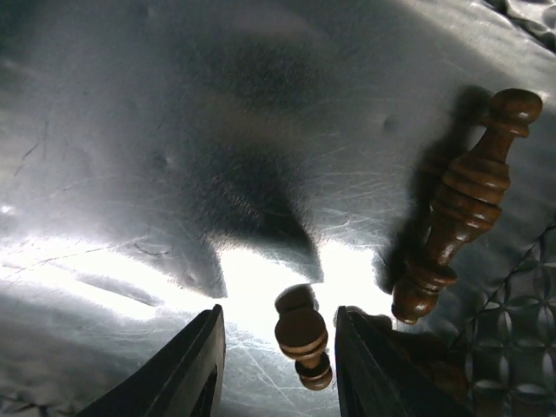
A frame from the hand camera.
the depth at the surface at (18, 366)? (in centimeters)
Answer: The surface at (18, 366) sits about 11.3 cm away.
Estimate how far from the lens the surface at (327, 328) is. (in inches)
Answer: Looks like 4.6 in.
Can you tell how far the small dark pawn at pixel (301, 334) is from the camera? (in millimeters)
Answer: Approximately 101 mm.
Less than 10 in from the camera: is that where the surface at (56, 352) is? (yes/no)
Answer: Yes
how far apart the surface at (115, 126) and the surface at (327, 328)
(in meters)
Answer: approx 0.090 m
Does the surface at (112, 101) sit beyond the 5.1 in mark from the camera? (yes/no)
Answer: No
